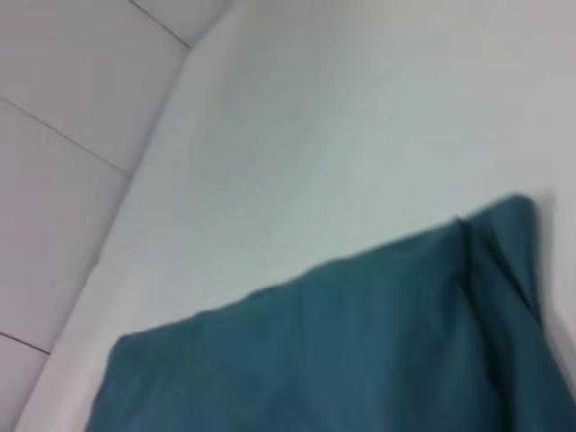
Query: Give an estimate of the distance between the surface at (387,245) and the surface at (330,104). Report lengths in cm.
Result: 25
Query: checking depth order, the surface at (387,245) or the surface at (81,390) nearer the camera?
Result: surface at (387,245)
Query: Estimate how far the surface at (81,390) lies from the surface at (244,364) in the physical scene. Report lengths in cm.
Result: 38
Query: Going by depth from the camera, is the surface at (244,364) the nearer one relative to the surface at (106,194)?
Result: yep
